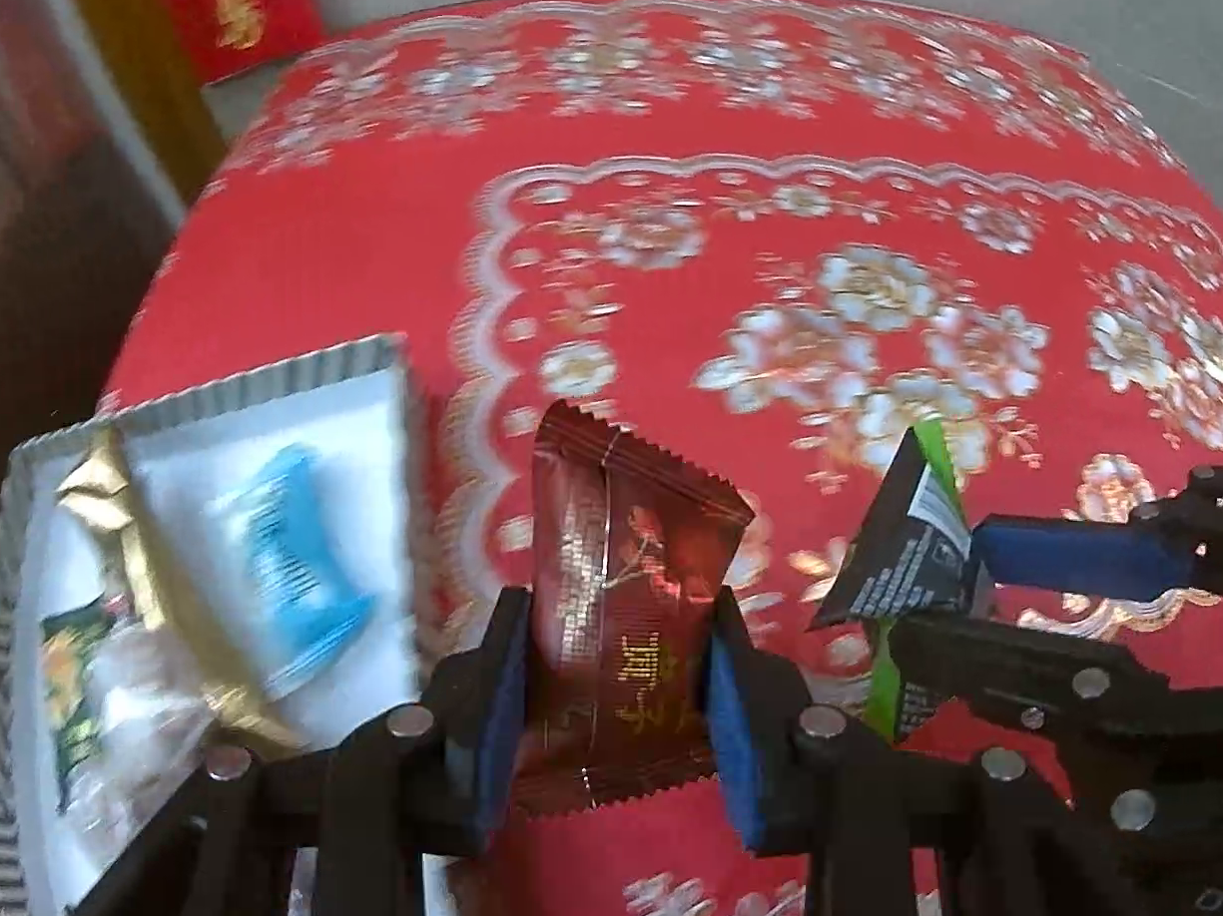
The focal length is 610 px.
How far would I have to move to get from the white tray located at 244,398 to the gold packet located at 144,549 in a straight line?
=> About 7.2 cm
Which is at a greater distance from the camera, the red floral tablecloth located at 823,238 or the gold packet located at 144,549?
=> The red floral tablecloth
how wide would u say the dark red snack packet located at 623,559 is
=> About 3.1 cm
